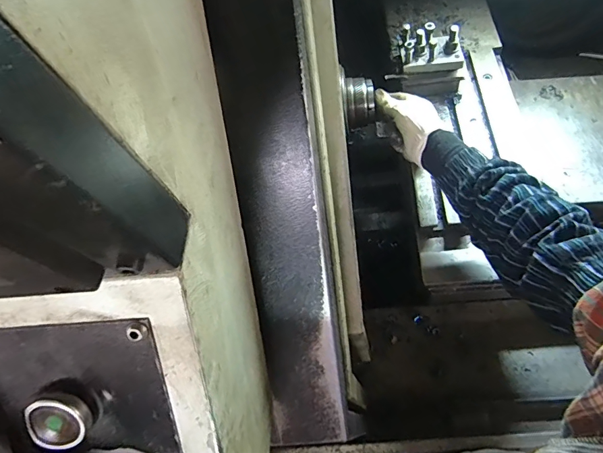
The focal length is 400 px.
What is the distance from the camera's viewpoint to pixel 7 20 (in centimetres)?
10.8

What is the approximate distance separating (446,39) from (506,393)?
2.066 feet

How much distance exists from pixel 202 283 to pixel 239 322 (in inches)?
2.40

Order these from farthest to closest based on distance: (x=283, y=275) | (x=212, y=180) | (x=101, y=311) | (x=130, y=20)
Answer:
(x=283, y=275), (x=212, y=180), (x=101, y=311), (x=130, y=20)

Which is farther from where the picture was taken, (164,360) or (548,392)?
(548,392)

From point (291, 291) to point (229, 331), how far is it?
0.07 m

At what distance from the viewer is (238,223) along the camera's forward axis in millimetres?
270

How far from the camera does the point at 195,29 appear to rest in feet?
0.72

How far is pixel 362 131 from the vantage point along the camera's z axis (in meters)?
0.81

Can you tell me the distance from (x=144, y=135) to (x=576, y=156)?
2.449 ft

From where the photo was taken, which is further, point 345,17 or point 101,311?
point 345,17

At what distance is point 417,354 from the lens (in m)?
0.79

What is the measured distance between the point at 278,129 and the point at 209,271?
10.8 cm

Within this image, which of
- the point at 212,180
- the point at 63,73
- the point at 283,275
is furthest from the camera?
the point at 283,275

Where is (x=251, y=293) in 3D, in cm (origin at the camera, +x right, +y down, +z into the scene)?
(-3.2, 4.4, 28.7)

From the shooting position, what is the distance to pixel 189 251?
20.0 cm

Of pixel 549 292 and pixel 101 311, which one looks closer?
pixel 101 311

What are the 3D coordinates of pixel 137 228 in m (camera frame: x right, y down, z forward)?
(-0.059, 0.000, 0.158)

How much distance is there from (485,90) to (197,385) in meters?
0.68

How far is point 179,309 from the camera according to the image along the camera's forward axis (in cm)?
19.7

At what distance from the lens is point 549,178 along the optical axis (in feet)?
2.16

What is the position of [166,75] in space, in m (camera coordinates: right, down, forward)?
(-0.060, -0.069, 0.186)

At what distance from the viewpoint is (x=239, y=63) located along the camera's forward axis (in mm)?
259
